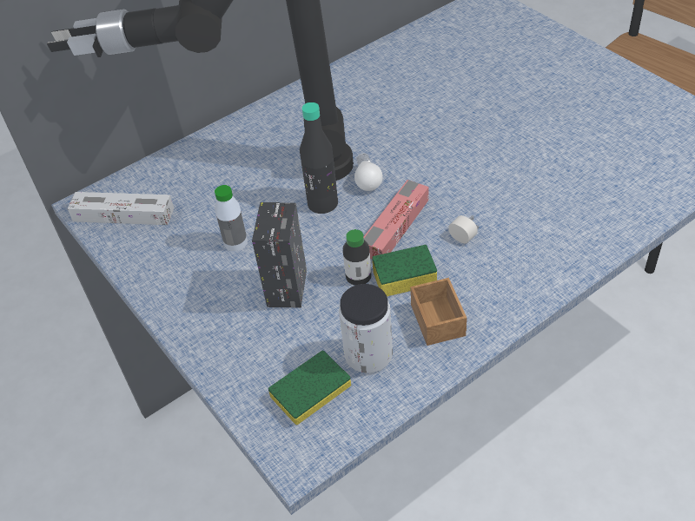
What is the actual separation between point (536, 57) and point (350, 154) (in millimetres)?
540

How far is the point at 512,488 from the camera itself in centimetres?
208.7

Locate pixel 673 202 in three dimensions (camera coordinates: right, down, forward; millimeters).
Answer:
(608, -108, 1587)

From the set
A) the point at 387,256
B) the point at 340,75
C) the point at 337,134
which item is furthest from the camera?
the point at 340,75

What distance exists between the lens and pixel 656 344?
2341 millimetres

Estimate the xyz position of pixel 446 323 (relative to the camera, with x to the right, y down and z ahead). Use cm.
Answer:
(16.1, 10.2, 137.7)

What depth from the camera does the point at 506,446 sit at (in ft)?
7.099

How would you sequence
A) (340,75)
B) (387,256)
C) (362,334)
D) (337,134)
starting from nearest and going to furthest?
(362,334)
(387,256)
(337,134)
(340,75)

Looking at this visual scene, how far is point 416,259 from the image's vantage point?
58.41 inches

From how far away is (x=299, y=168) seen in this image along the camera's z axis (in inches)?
67.98

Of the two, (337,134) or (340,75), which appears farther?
(340,75)

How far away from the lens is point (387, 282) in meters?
1.456

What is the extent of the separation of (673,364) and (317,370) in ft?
4.330

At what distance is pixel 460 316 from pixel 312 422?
299 millimetres

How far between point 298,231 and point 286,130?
43.7 centimetres

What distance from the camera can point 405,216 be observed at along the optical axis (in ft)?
5.125

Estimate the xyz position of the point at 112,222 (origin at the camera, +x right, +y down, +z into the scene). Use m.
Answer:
(-0.458, -0.074, 1.658)

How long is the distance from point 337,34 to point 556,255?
763 mm

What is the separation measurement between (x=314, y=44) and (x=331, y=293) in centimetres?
43.6

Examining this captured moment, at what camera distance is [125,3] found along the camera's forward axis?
1560 millimetres

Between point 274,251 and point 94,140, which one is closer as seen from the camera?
point 274,251

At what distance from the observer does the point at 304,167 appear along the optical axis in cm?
156.1
